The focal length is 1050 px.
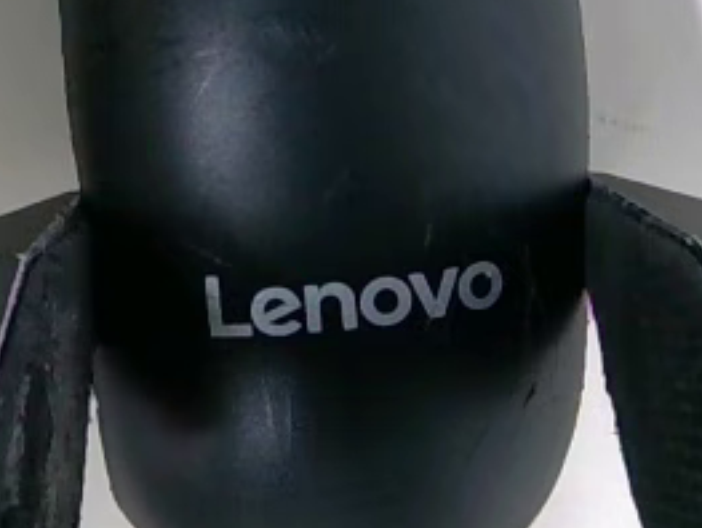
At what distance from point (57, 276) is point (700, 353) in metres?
0.048

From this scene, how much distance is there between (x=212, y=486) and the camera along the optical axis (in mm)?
94

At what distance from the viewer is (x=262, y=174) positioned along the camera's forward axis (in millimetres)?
88

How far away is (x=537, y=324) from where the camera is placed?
9.7cm

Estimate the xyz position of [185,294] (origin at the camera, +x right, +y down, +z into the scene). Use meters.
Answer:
(-0.014, 0.003, 0.090)

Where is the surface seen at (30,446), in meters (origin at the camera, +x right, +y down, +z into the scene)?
(-0.022, 0.012, 0.071)

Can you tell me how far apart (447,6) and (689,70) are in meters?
0.072

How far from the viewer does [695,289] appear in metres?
0.077

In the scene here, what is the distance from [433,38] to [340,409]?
33mm

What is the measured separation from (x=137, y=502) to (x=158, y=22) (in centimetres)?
4.5

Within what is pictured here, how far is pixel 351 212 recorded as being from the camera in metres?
0.088

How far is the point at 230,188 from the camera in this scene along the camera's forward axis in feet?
0.290

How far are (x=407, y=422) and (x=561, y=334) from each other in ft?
0.061

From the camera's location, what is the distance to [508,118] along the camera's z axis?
0.308 ft

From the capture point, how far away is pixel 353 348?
9.0 centimetres

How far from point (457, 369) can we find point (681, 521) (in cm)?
2.1

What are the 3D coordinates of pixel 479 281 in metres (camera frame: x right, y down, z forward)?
(0.011, 0.001, 0.092)

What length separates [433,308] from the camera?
3.57 inches
